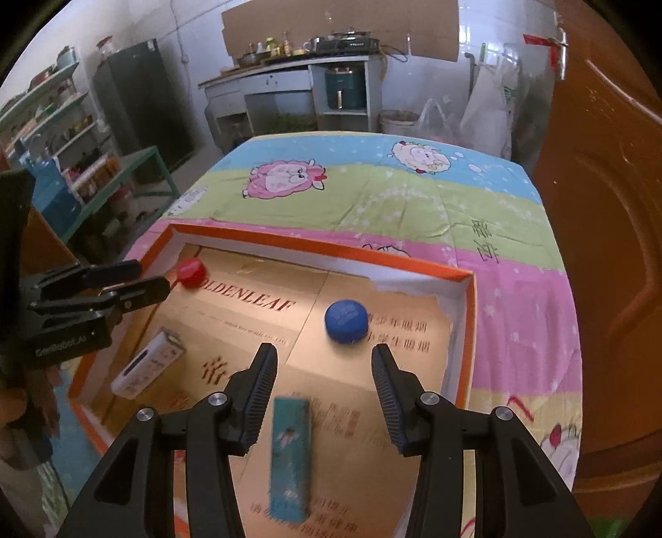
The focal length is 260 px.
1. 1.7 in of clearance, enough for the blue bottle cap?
yes
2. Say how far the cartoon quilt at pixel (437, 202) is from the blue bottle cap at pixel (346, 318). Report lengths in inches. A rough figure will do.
Roughly 7 in in a straight line.
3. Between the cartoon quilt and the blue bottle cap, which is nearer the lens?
I'd say the blue bottle cap.
